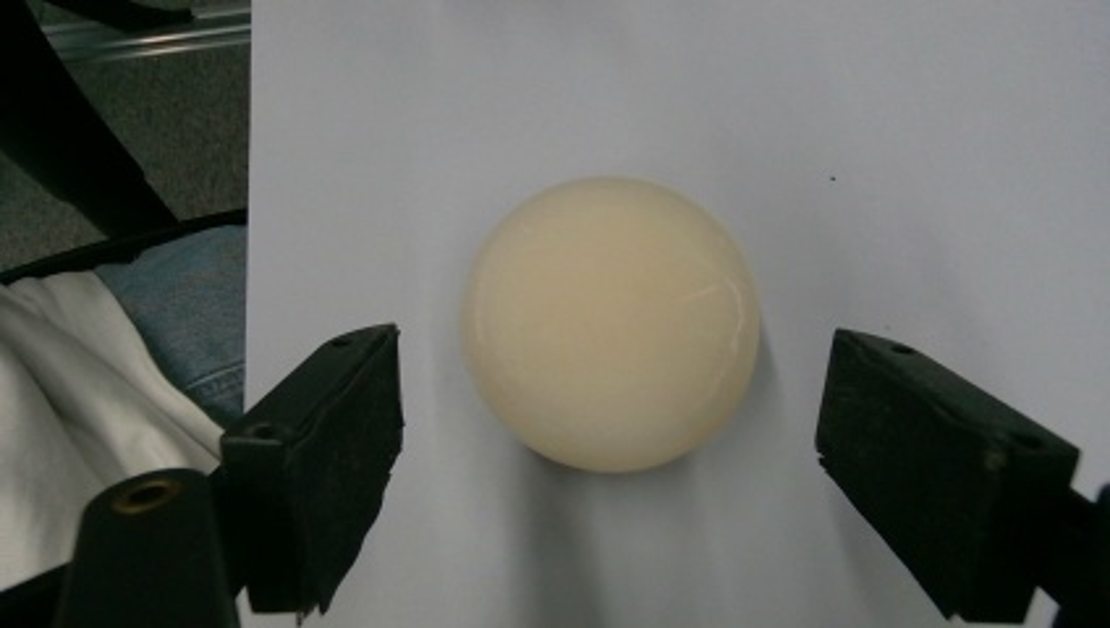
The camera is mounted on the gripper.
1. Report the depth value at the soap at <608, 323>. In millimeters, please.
About 114 mm.
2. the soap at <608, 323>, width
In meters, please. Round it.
About 0.06 m.
